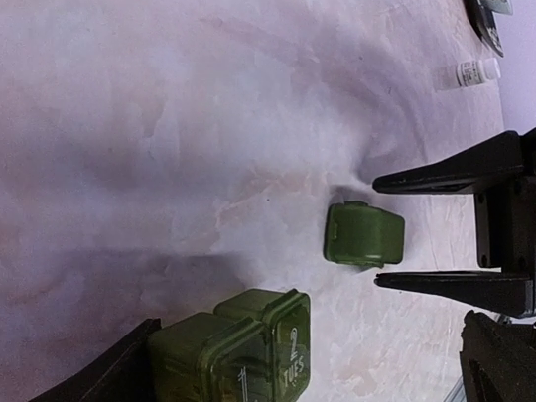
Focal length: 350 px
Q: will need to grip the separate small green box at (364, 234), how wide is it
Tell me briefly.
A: Close to 1.1 in.
